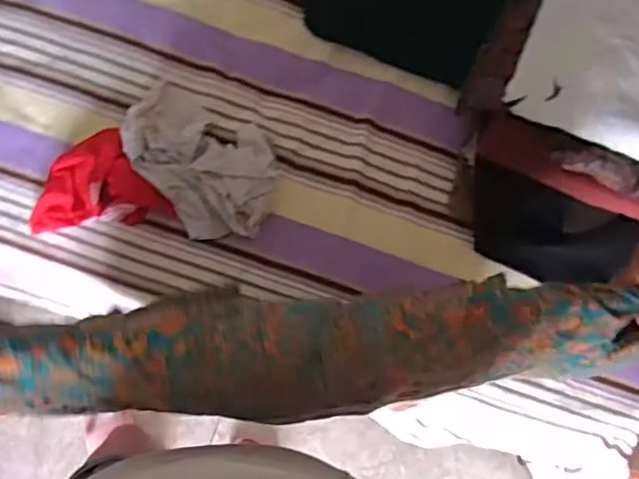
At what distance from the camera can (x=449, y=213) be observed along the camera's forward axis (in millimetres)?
996

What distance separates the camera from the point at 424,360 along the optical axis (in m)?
0.464

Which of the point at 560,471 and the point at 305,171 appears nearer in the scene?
the point at 305,171

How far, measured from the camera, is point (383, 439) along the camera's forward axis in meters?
1.369

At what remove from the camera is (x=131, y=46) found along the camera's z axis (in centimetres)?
101.2

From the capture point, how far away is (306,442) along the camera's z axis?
4.308 feet

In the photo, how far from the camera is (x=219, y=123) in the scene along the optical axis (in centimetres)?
97.7

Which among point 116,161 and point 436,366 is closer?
point 436,366

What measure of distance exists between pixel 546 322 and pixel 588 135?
0.495 meters

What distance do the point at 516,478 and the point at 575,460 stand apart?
0.875 feet

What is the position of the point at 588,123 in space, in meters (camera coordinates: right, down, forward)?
(0.325, -0.132, 0.886)

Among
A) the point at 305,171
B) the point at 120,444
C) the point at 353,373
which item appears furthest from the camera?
the point at 305,171

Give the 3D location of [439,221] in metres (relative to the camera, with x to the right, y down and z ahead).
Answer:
(0.169, -0.017, 0.991)

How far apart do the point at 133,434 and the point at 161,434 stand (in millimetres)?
456

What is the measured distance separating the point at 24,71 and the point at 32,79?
0.056 feet

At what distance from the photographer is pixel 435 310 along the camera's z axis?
44.4 cm

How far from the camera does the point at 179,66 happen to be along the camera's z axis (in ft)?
3.312

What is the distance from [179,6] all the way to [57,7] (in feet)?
0.612

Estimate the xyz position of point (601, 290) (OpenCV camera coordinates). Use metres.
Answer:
(0.187, 0.039, 0.465)

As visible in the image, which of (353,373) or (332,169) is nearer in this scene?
(353,373)

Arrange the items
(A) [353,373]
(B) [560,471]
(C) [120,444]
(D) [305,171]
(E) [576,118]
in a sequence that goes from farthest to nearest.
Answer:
(B) [560,471], (D) [305,171], (E) [576,118], (C) [120,444], (A) [353,373]

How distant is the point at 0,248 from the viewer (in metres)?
0.944

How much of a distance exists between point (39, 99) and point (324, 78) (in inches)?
16.90
